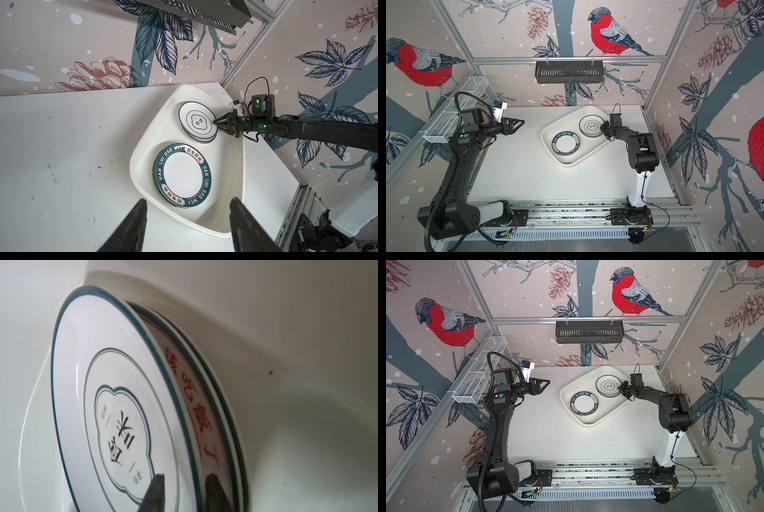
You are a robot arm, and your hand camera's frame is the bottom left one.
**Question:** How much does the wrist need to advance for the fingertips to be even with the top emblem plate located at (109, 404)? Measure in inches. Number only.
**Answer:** 2.5

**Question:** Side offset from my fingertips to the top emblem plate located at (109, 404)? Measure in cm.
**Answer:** left by 5.1

